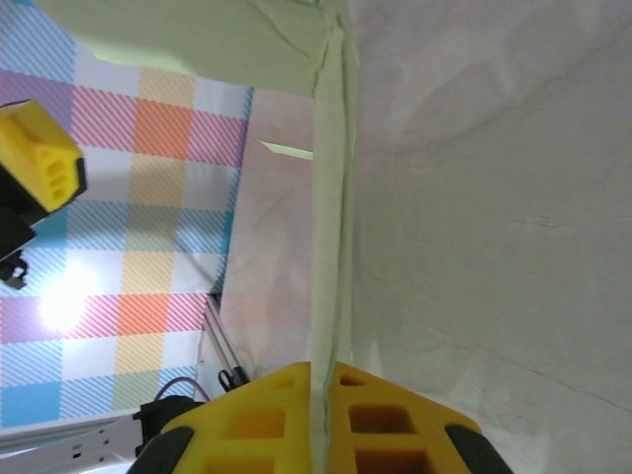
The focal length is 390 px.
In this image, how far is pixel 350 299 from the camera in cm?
36.2

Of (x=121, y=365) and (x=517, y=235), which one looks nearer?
(x=517, y=235)

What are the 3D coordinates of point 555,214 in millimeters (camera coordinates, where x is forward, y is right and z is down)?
(207, 131, -13)

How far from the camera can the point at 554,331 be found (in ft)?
0.669

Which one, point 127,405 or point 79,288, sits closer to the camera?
point 79,288

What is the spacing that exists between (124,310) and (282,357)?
1.298 ft

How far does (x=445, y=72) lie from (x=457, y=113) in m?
0.035

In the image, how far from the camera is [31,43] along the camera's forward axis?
21.03 inches

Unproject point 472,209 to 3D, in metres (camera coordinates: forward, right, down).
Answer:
(0.253, 0.105, -0.019)

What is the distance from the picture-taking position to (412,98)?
30.7cm

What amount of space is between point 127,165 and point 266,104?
0.852ft

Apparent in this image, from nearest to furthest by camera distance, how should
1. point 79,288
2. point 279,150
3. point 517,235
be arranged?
1. point 517,235
2. point 279,150
3. point 79,288

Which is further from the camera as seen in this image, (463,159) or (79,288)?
(79,288)

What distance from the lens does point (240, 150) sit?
72.1 cm

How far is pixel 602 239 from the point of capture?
0.187m

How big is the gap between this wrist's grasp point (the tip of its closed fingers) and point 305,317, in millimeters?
347

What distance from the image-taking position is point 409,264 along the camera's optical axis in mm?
300

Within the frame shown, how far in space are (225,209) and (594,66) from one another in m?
0.633

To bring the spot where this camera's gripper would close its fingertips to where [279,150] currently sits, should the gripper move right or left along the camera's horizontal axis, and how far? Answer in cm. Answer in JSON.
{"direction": "left", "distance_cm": 4.4}

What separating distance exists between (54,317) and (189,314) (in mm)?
231

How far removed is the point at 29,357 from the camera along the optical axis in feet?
2.187

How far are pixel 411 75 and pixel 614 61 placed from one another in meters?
0.147

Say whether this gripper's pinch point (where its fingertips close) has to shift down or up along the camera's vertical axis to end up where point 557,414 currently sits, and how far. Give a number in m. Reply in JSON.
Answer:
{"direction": "down", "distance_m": 0.057}

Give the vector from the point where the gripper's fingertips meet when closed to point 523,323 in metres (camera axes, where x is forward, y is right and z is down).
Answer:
(0.126, 0.119, 0.013)

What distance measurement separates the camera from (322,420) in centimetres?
6.5

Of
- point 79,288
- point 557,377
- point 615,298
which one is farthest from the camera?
point 79,288

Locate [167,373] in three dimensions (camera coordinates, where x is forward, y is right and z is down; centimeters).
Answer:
(80.7, -30.1, 28.3)
